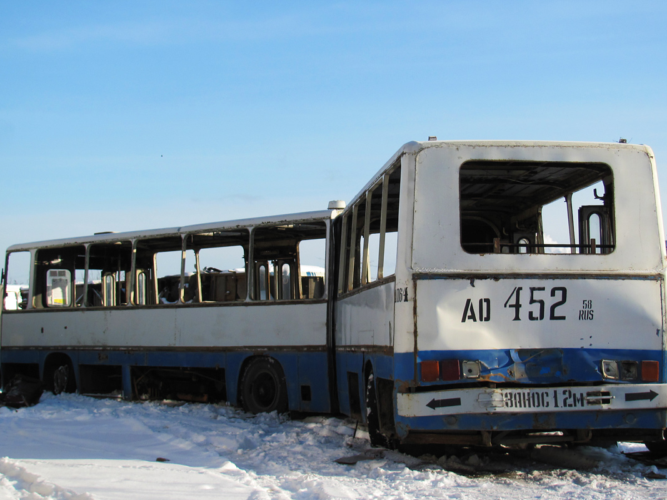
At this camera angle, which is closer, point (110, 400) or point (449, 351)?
point (449, 351)

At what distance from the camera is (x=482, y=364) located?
21.0 ft

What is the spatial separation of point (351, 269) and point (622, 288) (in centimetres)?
345

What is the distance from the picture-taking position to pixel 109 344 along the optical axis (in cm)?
1399

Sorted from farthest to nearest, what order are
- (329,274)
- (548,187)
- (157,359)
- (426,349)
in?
(157,359)
(329,274)
(548,187)
(426,349)

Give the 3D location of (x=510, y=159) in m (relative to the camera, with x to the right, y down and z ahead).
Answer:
(1.53, -0.79, 6.77)

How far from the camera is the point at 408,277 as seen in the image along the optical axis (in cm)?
647

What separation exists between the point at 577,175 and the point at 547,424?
2.41m

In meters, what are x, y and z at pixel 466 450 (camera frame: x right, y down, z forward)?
(1.33, 2.01, 7.85)

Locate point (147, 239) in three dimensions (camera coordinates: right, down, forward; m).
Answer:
(-3.22, -0.19, 13.61)

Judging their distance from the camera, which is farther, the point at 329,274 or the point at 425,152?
the point at 329,274

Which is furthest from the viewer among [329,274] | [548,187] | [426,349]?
[329,274]

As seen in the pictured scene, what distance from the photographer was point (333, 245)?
427 inches

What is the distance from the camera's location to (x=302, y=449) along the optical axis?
8.29 meters

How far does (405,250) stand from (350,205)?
3181mm

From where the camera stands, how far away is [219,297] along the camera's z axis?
41.6 ft

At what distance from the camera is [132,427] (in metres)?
9.52

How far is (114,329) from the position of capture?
13.9m

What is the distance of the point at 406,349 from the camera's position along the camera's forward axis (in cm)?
639

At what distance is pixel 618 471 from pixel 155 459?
4.20 meters

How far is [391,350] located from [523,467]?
5.49 ft

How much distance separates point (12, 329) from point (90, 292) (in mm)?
2314

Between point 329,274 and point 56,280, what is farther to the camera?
point 56,280
